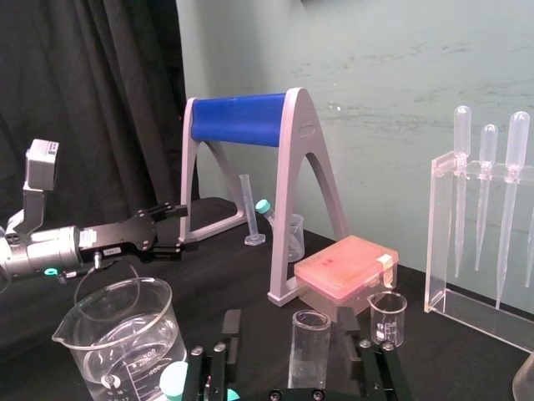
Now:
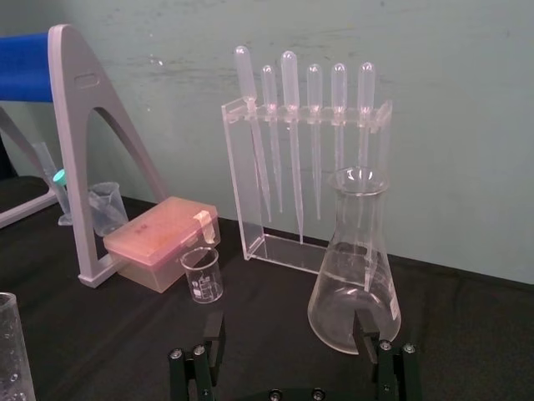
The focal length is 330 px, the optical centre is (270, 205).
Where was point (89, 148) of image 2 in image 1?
[259, 177]
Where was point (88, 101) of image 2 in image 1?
[304, 147]
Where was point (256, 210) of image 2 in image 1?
[441, 263]
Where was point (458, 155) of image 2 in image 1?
out of view
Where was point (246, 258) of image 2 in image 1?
[426, 310]
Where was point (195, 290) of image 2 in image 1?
[379, 332]
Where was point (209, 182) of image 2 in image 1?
[368, 222]
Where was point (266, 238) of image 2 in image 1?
[447, 293]
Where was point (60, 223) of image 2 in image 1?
[246, 242]
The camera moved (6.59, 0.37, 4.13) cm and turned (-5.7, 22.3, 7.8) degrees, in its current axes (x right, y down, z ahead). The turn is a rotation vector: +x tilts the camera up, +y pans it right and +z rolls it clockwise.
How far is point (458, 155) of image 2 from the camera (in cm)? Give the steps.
Same point in image 1: out of view, so can't triangulate
Depth ~ 54.3 cm
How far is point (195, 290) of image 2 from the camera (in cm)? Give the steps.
Same point in image 1: (379, 332)
Lens distortion: small
With the camera's turn undone = (379, 332) rotated by (5.7, -22.3, -7.8) degrees = (258, 283)
Disparity in x = 258 - 195 = 63 px
Pixels from centre = 258 - 270 = -12 px
Depth = (focal length * move right - pixels from centre * move ahead) / disparity = (330 * 6.59 - (-12) * 4.13) / 63 = (2174.7 - (-49.56)) / 63 = 2224.26 / 63 = 35.3 cm
